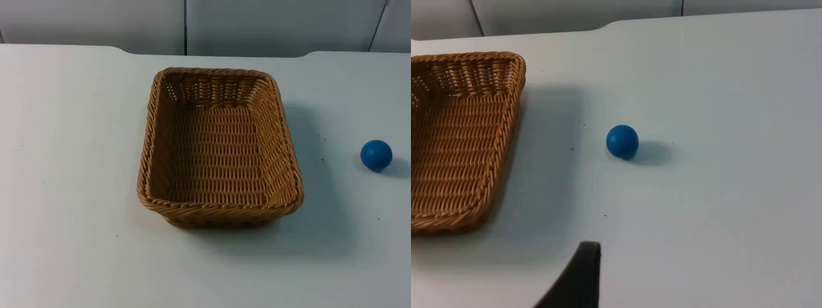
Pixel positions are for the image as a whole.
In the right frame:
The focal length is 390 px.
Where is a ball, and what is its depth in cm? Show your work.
Position in the image: (622, 141)
Opposite edges: (622, 124), (622, 159)
Size in the image = 159 − 124 = 35 px
Real size ≈ 4.3 cm
Depth = focal length × real size / size in the image = 390 × 4.3 / 35 = 47.9 cm
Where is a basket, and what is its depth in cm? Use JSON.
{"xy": [456, 137], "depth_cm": 52.8}
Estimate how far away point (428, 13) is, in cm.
73.1
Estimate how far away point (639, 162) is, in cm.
48.6
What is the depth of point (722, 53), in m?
0.621
